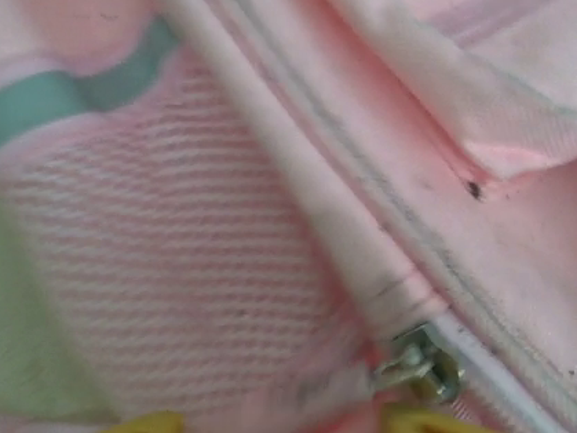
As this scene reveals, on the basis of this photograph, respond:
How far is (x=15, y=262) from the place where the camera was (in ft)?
0.449

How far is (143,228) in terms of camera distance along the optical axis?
100mm

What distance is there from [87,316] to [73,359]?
0.045 metres

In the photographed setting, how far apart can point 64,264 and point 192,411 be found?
0.118 feet

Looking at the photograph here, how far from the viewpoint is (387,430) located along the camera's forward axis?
83mm

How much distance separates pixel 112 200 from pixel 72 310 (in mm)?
22

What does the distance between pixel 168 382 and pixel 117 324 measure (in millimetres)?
14

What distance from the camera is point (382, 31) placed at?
0.107 metres

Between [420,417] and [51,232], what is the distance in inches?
2.82

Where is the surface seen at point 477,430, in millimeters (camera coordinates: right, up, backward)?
(28, -31, -79)

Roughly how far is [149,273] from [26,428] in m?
0.063

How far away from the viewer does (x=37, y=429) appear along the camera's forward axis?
12.8 cm

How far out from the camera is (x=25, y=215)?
9.8 centimetres

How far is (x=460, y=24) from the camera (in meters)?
0.115

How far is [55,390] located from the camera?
0.131 metres

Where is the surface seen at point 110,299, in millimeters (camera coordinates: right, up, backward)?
(-33, -15, -97)

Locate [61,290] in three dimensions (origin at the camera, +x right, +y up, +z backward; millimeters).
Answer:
(-42, -14, -98)

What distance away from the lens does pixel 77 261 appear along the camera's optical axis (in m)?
0.098
